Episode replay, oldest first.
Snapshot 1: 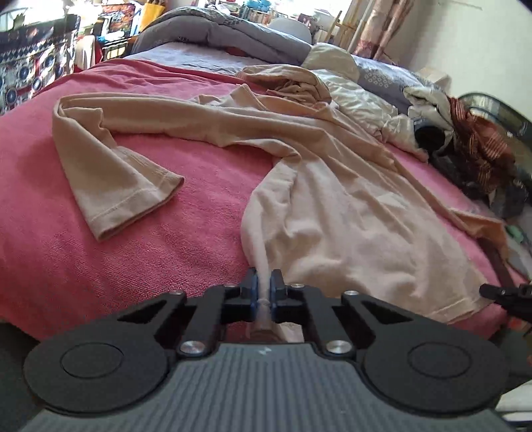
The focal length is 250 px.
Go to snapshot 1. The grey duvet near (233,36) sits 869 mm from the camera.
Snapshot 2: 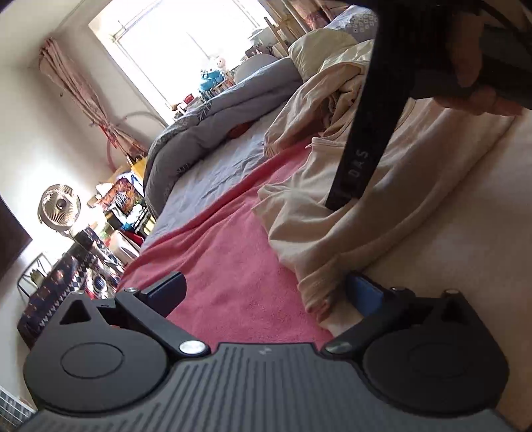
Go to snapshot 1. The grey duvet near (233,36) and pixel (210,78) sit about 559 mm from each other.
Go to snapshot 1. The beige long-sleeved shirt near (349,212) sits 263 mm from the camera.
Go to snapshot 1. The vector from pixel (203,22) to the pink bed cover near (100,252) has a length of 1099 mm.
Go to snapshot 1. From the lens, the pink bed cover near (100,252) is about 143 mm away.
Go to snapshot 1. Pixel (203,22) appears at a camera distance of 808 mm.
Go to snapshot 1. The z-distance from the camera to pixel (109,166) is 180 mm.
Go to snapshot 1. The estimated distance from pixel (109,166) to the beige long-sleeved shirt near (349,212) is 244 mm.
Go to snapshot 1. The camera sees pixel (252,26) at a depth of 876 mm.
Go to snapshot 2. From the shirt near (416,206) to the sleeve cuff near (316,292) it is 85 mm.
